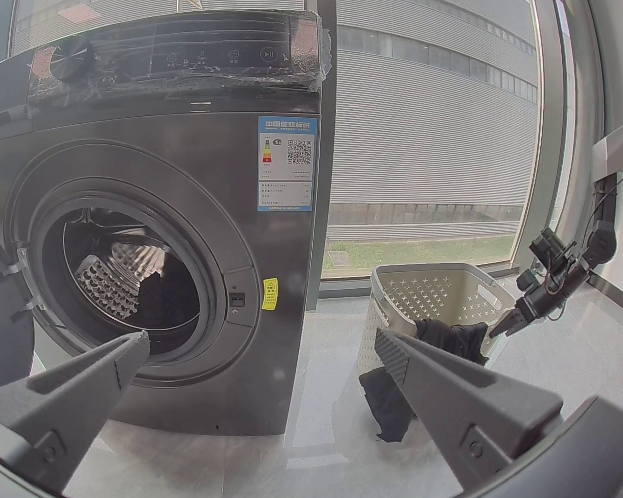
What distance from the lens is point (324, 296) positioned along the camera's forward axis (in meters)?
1.122

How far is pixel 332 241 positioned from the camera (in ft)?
3.483

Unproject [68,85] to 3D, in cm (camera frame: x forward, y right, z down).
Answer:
(14.6, -27.0, -18.1)

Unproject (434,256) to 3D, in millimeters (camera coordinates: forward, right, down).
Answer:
(1261, 653, 51)

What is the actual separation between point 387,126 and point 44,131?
1.006 m

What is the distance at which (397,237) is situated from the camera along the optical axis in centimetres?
113.5

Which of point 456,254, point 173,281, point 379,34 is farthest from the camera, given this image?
point 456,254

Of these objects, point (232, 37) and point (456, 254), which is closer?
point (232, 37)

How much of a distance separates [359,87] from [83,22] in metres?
1.159

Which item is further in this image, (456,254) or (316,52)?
(456,254)

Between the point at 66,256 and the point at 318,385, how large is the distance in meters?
0.748

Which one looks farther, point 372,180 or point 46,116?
point 372,180

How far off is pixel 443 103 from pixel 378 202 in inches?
20.50

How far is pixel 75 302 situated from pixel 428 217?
4.292ft

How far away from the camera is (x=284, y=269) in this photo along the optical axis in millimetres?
323

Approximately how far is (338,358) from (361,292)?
393 mm

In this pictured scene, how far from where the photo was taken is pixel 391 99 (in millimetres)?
821

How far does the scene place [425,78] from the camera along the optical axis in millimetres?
815

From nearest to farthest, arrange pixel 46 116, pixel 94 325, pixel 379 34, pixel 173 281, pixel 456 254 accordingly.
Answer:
pixel 46 116 < pixel 94 325 < pixel 173 281 < pixel 379 34 < pixel 456 254

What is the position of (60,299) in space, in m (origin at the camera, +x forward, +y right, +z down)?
(0.289, -0.434, 0.112)

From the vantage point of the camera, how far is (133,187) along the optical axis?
0.777ft

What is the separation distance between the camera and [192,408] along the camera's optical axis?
0.438 meters

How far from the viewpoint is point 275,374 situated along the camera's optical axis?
0.421m
